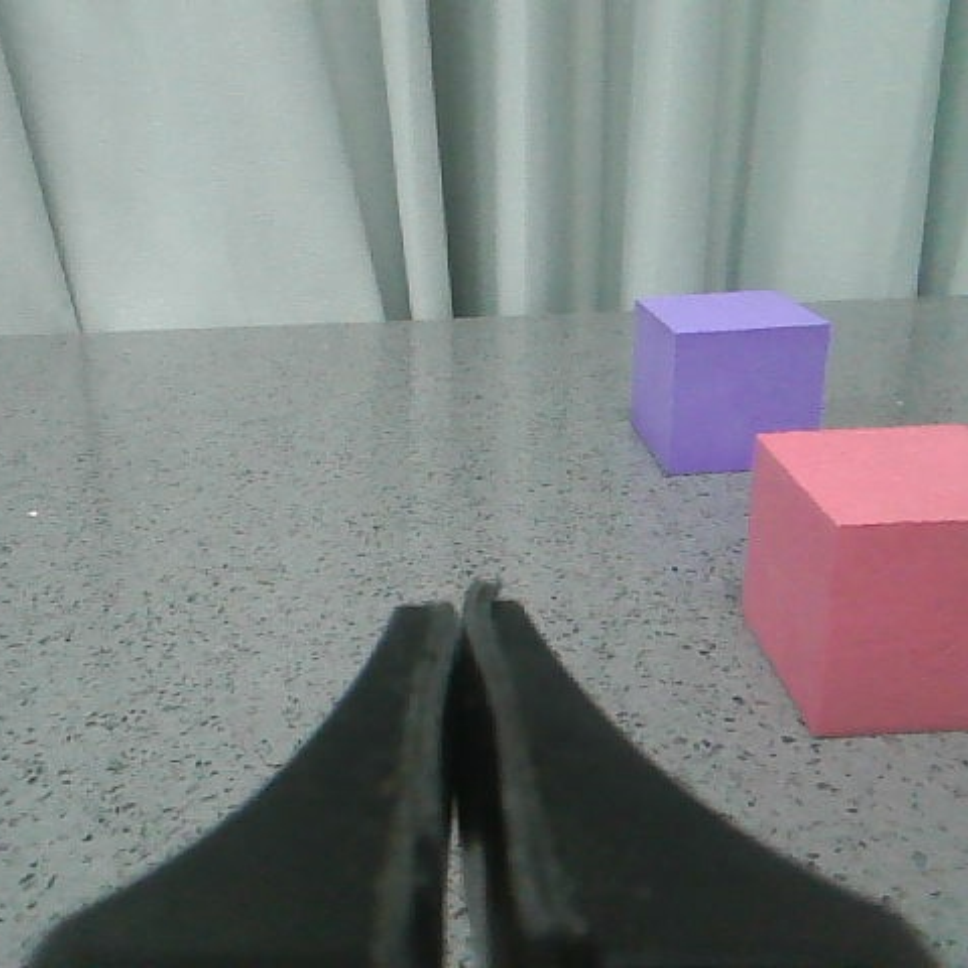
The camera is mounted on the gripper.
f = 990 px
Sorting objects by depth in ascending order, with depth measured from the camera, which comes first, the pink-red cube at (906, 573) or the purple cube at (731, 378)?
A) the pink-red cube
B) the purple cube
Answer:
A)
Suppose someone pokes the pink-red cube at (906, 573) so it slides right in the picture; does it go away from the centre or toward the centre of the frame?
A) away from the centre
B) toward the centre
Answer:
A)
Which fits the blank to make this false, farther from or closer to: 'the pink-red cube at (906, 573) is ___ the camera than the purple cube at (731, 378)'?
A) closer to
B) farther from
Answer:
B)
